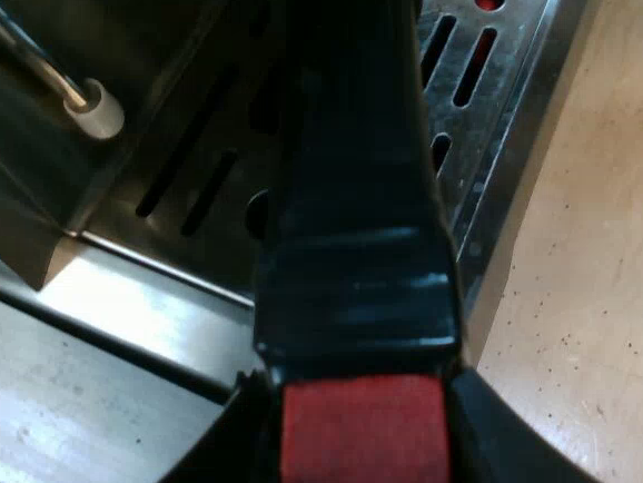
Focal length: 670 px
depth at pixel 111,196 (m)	0.218
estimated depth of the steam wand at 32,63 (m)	0.169
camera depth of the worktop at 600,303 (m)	0.257
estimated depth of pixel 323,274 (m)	0.081
